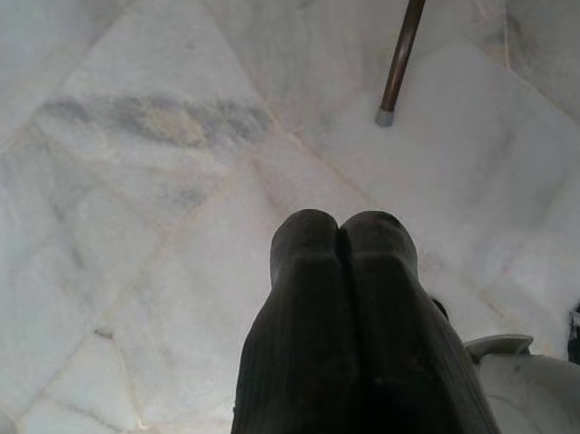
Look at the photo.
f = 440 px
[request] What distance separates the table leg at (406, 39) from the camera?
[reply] 22 inches
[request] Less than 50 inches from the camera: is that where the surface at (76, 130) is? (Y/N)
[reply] Y
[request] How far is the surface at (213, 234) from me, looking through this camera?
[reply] 26 inches
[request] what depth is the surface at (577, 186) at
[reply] 24 inches
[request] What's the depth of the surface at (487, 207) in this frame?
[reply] 24 inches
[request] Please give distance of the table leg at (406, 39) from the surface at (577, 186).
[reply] 13 inches
